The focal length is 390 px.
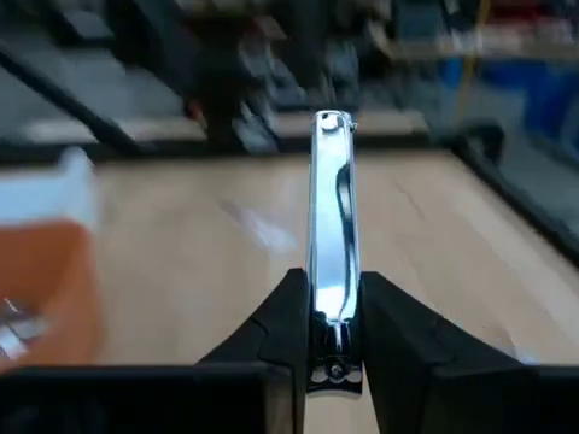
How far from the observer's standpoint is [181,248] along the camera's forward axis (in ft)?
1.363

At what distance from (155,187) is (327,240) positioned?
0.474 m

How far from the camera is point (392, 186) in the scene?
538 mm

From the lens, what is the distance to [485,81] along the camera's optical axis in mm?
3899

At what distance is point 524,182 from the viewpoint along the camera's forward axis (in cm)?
241.7

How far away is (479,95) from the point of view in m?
3.822

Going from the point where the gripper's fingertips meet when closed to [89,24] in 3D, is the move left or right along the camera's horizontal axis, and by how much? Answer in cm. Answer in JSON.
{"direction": "left", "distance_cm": 11.8}

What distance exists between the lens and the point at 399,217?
46.8 centimetres

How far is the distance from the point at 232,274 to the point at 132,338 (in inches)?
4.18

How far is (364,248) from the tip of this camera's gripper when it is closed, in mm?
316

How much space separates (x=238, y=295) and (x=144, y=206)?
0.678ft

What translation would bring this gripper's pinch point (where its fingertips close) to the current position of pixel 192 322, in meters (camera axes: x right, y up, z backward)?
(-0.093, -0.070, -0.220)

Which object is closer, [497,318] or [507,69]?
[497,318]

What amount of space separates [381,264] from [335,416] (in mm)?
171

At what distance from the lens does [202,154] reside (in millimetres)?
601

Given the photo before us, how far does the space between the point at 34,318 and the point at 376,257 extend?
32.1cm

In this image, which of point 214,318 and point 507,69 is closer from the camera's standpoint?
point 214,318

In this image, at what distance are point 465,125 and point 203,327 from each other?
0.524 m

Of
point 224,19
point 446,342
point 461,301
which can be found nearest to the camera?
point 446,342

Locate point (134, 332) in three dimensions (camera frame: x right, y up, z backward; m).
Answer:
(-0.128, -0.095, -0.320)

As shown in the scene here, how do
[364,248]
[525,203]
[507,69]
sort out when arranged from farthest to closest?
[507,69] → [525,203] → [364,248]

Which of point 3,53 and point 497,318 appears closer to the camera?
point 497,318

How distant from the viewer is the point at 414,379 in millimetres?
63

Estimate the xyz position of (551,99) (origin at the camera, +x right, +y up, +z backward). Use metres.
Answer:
(1.937, 0.868, -2.838)

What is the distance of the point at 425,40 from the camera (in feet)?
6.514

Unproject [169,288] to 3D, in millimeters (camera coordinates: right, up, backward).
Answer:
(-112, -67, -364)

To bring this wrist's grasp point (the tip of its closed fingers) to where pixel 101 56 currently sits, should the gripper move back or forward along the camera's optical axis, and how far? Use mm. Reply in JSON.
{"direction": "forward", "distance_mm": 106}
